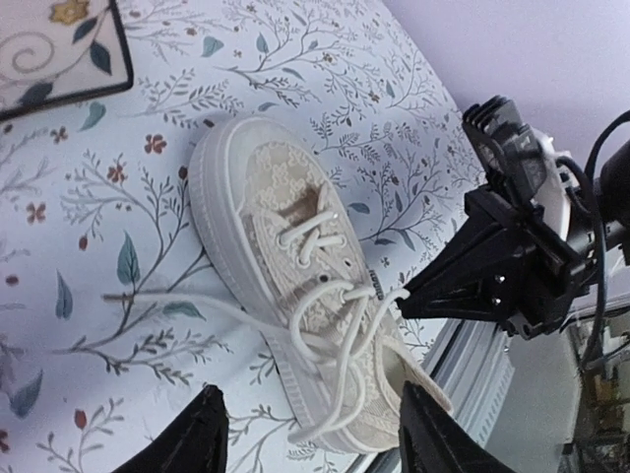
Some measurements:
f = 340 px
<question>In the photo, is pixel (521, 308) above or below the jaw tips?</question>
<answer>In the photo, pixel (521, 308) is above the jaw tips.</answer>
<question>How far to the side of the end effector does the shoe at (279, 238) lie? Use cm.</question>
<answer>Maybe 1.9 centimeters to the left.</answer>
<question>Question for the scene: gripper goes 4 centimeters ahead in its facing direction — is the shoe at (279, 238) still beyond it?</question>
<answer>yes</answer>
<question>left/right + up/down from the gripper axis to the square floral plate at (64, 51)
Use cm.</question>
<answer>The gripper should go 17.8 centimeters to the left and 13.0 centimeters up.</answer>
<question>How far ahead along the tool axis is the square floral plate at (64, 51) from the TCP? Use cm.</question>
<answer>Approx. 14.7 centimeters.</answer>
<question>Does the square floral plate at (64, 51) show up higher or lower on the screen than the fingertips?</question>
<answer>The square floral plate at (64, 51) is higher in the photo.</answer>
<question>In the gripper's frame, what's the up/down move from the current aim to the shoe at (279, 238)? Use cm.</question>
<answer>Jog 0.4 centimeters up.</answer>
